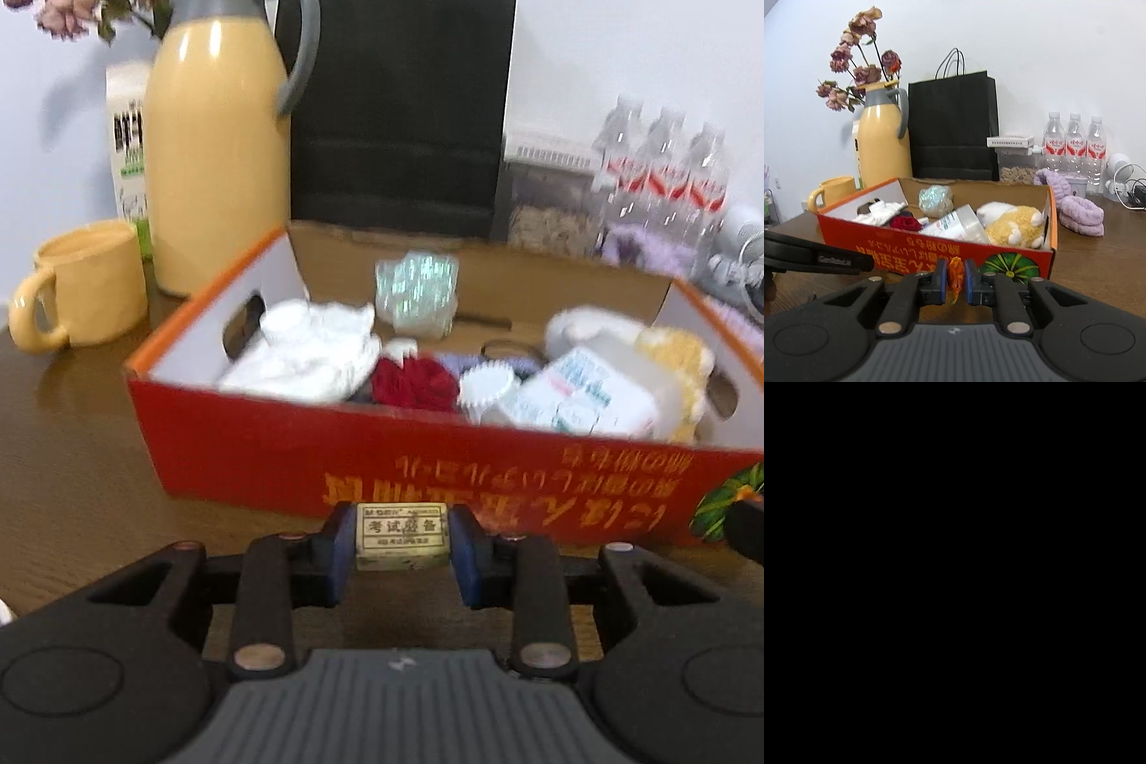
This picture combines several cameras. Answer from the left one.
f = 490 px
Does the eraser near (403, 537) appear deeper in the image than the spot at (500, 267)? nope
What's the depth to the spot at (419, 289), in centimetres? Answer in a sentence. Measured from the camera, the spot at (419, 289) is 34.0 cm away.
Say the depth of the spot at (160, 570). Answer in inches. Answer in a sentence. The z-distance from the camera to the spot at (160, 570) is 3.4 in.
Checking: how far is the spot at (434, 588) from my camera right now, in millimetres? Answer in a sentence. The spot at (434, 588) has a depth from the camera of 194 mm.
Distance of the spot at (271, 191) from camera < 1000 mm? yep
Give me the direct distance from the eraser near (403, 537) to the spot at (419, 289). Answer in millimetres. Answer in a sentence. The distance of the eraser near (403, 537) from the spot at (419, 289) is about 239 mm.
